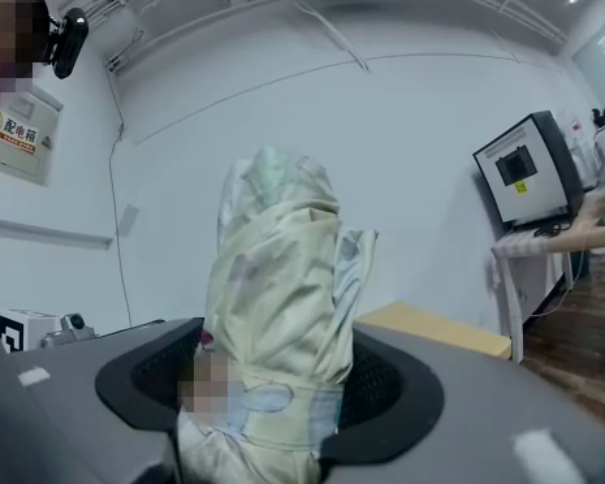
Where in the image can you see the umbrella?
(281, 325)

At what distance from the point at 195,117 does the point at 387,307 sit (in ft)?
4.88

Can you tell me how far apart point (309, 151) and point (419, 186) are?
61.3 cm

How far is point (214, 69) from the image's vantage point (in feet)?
3.19

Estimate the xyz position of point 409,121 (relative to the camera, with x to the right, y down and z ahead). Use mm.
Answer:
(661, -689, 1010)

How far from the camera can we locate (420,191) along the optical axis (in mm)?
971

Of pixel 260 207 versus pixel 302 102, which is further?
pixel 302 102

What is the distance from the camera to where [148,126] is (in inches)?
36.38

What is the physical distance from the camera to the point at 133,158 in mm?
903

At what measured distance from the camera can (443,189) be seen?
978mm

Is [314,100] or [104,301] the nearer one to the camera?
[104,301]

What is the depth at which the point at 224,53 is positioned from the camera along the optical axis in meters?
0.99

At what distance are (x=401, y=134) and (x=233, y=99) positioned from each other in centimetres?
102.0

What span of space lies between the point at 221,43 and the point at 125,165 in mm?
1199

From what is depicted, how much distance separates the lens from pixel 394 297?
917mm

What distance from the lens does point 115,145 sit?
2.713ft

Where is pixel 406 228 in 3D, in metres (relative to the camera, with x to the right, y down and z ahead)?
(0.518, -0.061, 0.949)

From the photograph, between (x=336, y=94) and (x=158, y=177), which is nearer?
(x=158, y=177)
